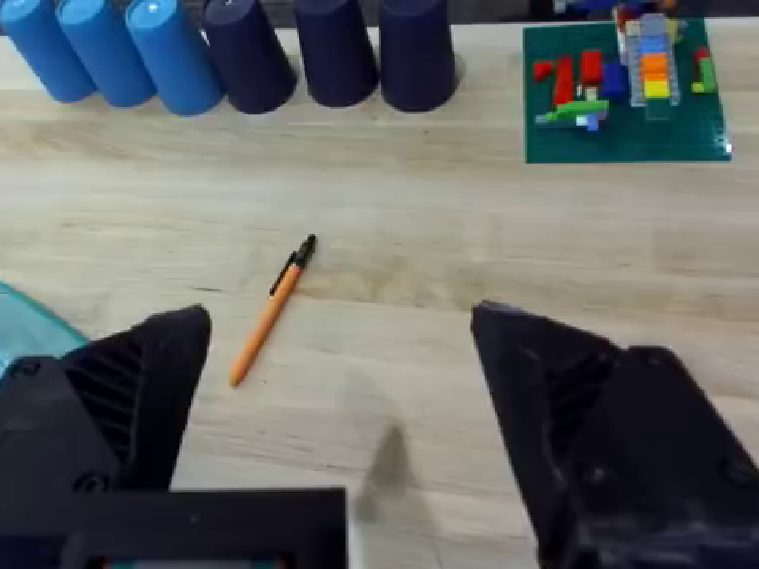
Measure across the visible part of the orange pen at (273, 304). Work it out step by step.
Physical size ≈ 14.3 cm
Endpoints: (231, 383), (311, 234)
Size in pixels = √((311 - 231)² + (383 - 234)²) = 169 px
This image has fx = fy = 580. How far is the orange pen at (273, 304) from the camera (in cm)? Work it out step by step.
Distance from the camera = focal length × physical size / size in pixels = 580 × 14.3 / 169 = 49.1 cm
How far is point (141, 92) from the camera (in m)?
0.618
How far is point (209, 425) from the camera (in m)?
0.457
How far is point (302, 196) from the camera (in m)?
0.535
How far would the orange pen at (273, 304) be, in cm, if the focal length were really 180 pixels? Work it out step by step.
Distance from the camera = focal length × physical size / size in pixels = 180 × 14.3 / 169 = 15.2 cm
